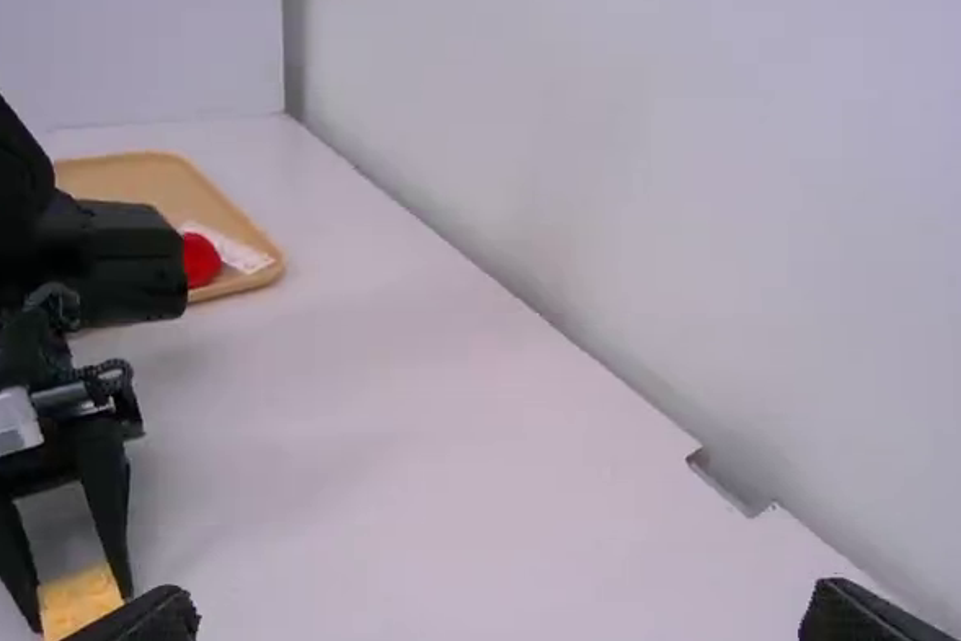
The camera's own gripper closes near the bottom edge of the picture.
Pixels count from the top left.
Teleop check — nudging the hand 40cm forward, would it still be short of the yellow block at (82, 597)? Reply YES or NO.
NO
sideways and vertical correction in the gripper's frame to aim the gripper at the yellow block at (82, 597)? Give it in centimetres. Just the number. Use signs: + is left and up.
19.8, -14.8
